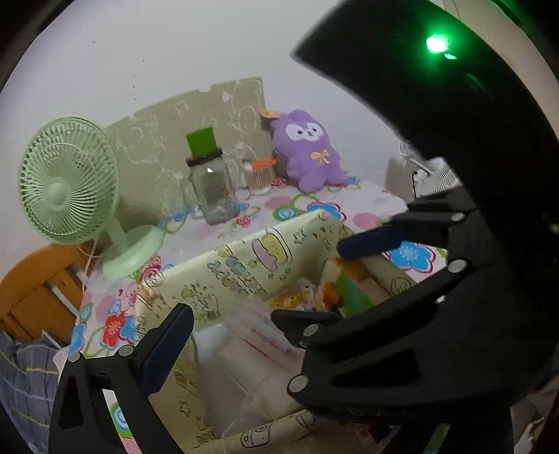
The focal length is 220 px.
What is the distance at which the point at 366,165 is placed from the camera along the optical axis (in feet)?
2.21

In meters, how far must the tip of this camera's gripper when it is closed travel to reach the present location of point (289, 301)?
0.08

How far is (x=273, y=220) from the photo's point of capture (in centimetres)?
39.5

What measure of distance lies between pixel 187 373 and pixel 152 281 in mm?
88

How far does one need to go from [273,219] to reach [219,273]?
0.734ft

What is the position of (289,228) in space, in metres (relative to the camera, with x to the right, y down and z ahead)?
(0.007, -0.014, 0.202)

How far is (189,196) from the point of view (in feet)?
1.61

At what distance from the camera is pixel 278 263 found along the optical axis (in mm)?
213

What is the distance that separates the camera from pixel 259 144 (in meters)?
0.50

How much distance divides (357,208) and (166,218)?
453mm

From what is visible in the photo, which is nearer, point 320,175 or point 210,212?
point 210,212

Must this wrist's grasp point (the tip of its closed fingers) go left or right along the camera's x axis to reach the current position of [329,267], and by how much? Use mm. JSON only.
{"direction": "right", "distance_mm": 39}

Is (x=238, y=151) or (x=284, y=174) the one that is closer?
(x=238, y=151)

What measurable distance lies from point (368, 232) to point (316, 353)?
0.10 meters

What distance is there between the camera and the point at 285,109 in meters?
0.48

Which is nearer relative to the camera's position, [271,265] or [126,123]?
[271,265]

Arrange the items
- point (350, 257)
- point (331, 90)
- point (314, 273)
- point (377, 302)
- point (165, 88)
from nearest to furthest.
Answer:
1. point (377, 302)
2. point (350, 257)
3. point (314, 273)
4. point (165, 88)
5. point (331, 90)

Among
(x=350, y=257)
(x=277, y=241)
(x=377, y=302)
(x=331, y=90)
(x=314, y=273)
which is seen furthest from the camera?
(x=331, y=90)

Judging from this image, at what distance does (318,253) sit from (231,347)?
0.13 meters

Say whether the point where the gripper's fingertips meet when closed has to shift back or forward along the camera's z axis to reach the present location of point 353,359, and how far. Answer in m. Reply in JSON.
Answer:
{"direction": "back", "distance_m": 0.073}

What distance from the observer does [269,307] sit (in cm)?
19.7

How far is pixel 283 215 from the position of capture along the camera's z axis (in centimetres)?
40.4

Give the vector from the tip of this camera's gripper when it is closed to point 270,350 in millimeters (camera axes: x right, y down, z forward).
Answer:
(-9, 50, 26)

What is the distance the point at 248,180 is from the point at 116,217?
313mm

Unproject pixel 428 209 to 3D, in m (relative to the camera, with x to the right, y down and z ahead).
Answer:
(0.095, -0.022, 0.115)

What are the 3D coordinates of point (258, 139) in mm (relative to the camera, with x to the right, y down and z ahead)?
(-58, -264, 496)

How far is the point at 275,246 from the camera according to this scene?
0.20 metres
